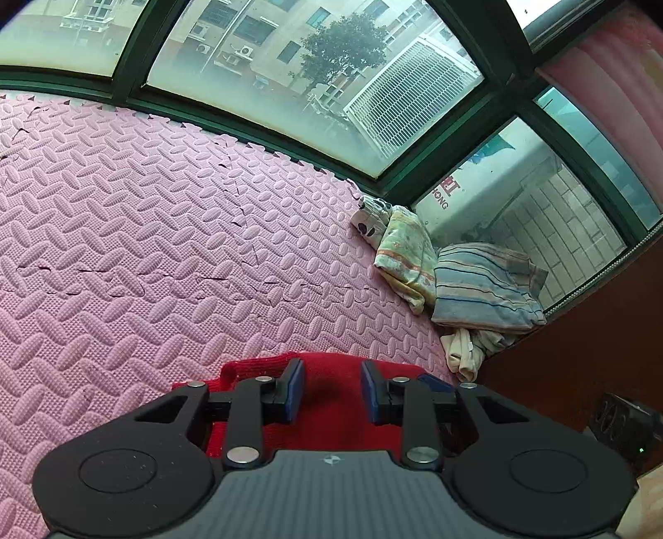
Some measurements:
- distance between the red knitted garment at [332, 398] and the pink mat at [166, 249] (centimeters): 19.8
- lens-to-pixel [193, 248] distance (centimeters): 27.4
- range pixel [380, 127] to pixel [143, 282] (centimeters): 57.1
